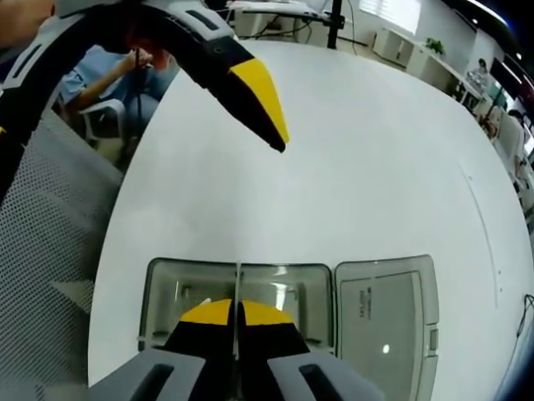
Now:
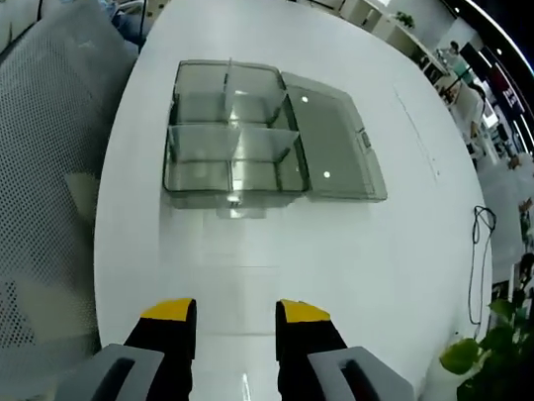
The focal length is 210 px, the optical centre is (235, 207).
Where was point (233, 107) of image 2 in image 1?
hidden
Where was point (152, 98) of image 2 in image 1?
[136, 279]
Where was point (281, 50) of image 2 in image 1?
[334, 149]
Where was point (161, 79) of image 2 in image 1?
[149, 238]
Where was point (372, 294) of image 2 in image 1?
out of view
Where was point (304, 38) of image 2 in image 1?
[360, 113]
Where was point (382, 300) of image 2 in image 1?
out of view
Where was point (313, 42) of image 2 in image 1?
[373, 118]
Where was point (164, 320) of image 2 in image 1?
on the gripper
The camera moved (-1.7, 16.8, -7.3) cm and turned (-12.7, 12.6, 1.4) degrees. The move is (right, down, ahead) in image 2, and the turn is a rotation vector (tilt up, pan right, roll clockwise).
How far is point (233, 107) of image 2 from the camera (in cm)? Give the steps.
Match in image 1: hidden, so can't triangulate
Estimated depth ≈ 23.2 cm
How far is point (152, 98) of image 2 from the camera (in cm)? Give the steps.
Match in image 1: (136, 279)
Lens distortion: too large to triangulate
Estimated depth ≈ 22.3 cm
